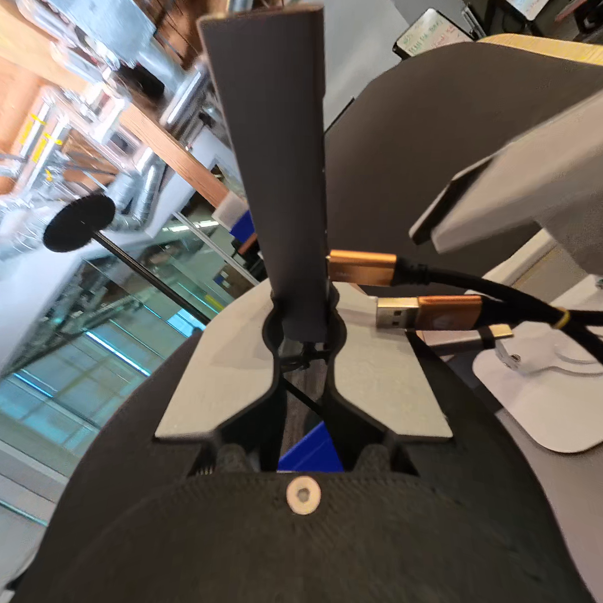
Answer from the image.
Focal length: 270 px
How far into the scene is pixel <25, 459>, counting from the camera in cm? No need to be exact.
approx. 357 cm
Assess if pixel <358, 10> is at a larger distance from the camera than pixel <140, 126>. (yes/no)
yes
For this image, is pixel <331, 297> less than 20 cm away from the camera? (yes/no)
yes
